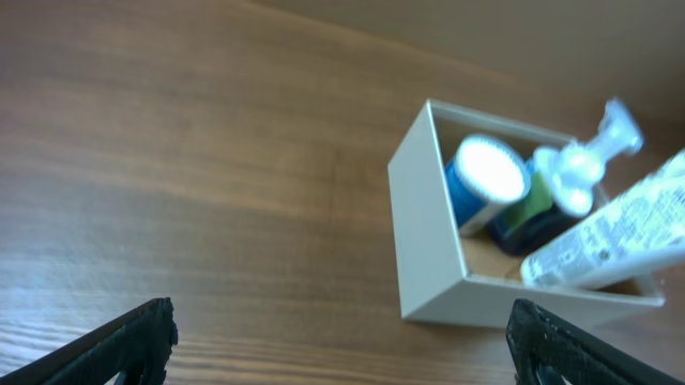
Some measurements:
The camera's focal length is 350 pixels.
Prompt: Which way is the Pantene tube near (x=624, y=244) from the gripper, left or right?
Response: right

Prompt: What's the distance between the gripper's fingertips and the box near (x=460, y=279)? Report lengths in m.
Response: 0.167

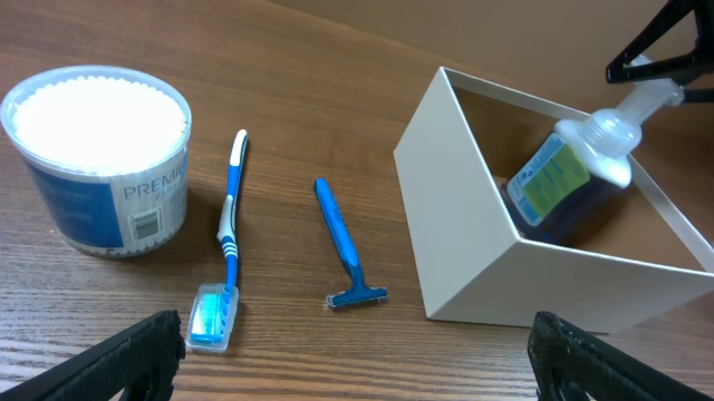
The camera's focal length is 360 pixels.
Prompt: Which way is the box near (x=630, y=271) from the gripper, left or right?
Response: right

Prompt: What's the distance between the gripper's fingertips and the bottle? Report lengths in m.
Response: 0.288

